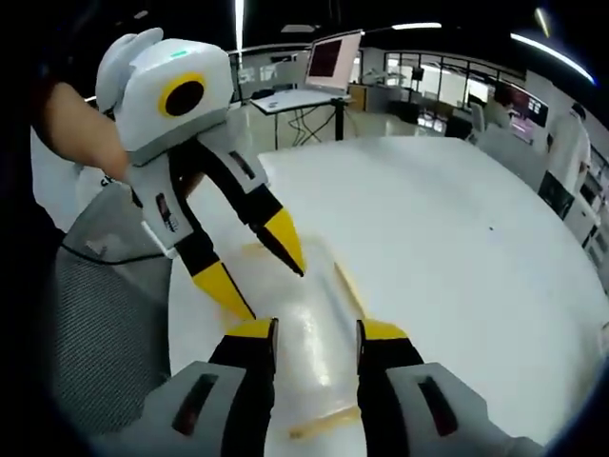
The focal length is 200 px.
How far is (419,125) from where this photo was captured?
3.757m

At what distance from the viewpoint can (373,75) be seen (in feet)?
12.943

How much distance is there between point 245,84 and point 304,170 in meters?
5.405

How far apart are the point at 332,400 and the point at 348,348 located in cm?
6.1

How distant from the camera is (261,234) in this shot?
0.140 meters

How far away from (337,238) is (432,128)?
192.86 inches

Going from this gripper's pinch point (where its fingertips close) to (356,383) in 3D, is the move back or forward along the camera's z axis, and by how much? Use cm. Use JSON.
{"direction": "forward", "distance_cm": 3.1}

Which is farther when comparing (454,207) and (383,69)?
(383,69)

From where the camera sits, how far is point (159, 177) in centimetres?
9.8

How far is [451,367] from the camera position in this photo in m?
0.149

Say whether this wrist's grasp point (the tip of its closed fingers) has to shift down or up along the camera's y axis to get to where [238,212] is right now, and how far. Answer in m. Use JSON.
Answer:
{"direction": "up", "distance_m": 0.070}

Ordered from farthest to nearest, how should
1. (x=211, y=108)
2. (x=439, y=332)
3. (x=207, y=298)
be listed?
(x=207, y=298) > (x=439, y=332) > (x=211, y=108)

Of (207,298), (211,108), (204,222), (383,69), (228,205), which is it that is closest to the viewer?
(211,108)

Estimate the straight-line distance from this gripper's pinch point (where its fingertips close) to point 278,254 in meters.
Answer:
0.056

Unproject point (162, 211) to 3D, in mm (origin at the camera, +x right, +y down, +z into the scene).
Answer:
(-90, -12, 98)

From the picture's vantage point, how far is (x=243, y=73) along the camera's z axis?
3.885 meters

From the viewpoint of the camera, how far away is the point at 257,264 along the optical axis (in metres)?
0.275

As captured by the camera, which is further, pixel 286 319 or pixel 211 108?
pixel 286 319

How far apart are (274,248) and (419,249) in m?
0.234

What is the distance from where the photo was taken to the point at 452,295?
21.7 centimetres

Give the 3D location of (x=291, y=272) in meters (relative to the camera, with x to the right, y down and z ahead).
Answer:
(-0.026, 0.054, 0.262)

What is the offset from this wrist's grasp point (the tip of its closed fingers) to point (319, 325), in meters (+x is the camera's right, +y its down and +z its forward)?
(-0.002, 0.049, 0.081)

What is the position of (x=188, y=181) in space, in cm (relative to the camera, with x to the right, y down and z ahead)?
(-10.4, -4.3, 14.6)

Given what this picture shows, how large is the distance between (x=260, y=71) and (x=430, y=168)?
5.447m

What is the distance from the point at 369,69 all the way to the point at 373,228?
578.5cm

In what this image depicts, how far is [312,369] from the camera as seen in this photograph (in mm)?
173

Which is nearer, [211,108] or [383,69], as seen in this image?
[211,108]
